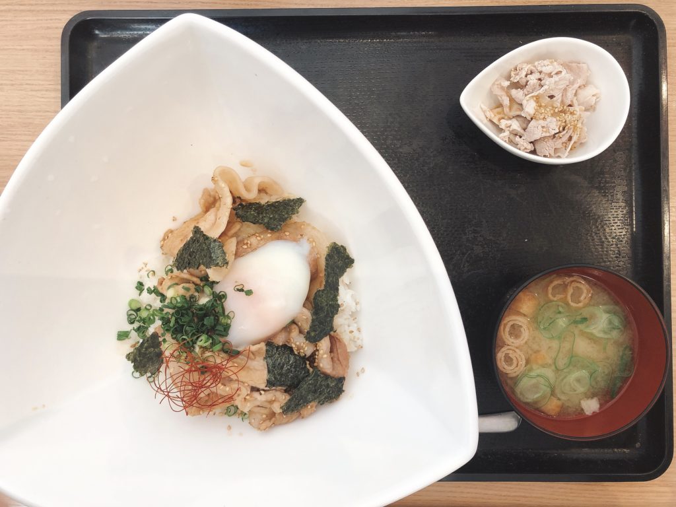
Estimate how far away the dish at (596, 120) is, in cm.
37.8
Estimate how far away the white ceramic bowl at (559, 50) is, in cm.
37.8
